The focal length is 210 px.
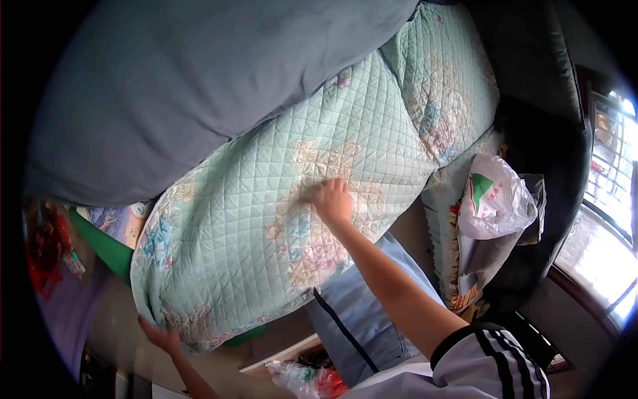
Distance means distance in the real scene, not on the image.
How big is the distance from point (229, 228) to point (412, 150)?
0.57 m

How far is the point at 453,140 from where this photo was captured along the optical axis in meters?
0.66

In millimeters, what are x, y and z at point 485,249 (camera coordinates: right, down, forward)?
(840, 241, 905)

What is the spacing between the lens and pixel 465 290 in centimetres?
135.4

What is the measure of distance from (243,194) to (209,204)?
0.253 feet

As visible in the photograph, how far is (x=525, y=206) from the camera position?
0.65 m

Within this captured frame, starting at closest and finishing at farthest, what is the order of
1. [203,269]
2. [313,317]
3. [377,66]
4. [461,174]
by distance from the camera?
1. [203,269]
2. [377,66]
3. [313,317]
4. [461,174]

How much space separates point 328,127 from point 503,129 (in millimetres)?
1033

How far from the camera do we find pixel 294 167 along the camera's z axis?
0.46 m

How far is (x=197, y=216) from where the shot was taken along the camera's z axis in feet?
1.25

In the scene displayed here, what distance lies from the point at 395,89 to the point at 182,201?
63.7 cm

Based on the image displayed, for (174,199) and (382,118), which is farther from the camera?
(382,118)

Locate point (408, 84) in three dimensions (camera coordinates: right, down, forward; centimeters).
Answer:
(23.0, -38.2, 53.3)

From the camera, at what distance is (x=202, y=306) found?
410mm

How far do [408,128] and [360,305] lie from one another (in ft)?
1.78

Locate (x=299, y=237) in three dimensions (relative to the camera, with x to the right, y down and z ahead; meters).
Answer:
(-0.097, 0.084, 0.544)

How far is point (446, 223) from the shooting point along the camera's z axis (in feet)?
2.92

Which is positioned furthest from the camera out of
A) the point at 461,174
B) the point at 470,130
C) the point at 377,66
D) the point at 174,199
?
the point at 461,174

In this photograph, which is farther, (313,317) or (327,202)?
(313,317)

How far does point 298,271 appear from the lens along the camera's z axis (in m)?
0.52

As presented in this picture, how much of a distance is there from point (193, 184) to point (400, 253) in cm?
68.9

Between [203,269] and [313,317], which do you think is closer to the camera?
[203,269]

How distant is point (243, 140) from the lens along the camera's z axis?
0.41 metres
